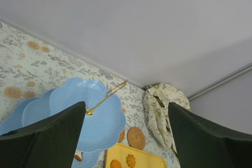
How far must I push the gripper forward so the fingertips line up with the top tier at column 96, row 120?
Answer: Around 5.6 cm to go.
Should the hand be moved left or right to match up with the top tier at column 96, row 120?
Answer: I'm going with left.
